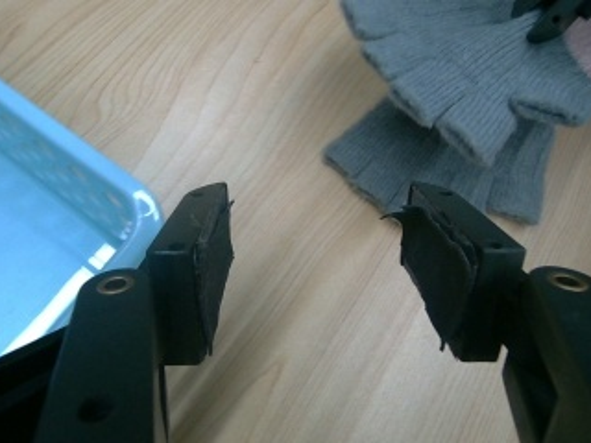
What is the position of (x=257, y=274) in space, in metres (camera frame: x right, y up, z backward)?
(-0.018, -0.025, -0.193)

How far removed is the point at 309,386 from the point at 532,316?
0.127 metres

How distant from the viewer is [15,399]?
0.205ft

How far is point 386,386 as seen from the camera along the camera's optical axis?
18.1 cm

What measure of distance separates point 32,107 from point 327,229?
0.135m

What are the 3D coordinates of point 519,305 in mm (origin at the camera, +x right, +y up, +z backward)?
(42, -16, -75)

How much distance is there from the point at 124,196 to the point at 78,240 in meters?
0.092

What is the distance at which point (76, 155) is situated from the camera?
4.48 inches

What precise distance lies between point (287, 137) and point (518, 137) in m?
0.136

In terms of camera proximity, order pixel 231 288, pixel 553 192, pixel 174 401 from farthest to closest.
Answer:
1. pixel 553 192
2. pixel 231 288
3. pixel 174 401

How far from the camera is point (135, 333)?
0.061 meters

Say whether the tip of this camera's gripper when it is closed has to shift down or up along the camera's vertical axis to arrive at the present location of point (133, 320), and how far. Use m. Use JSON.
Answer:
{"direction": "down", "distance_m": 0.020}

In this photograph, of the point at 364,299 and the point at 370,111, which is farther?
the point at 370,111

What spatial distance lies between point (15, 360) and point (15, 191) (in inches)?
6.24

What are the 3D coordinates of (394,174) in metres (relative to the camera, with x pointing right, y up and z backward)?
(0.053, 0.025, -0.217)

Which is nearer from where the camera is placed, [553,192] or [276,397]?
[276,397]

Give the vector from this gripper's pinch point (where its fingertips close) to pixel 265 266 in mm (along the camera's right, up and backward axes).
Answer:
(-19, -27, -87)

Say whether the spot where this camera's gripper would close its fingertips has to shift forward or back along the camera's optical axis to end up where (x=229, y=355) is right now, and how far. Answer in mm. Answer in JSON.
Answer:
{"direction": "forward", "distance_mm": 70}

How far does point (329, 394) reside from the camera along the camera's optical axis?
0.580ft

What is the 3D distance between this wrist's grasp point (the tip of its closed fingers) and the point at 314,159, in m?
0.118

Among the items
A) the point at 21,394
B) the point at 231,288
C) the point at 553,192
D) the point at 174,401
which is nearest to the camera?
the point at 21,394

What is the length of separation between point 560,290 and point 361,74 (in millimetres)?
208

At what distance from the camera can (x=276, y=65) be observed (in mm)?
244

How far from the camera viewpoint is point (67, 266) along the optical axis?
182 mm

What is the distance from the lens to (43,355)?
68 mm

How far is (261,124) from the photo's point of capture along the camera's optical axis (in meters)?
0.226
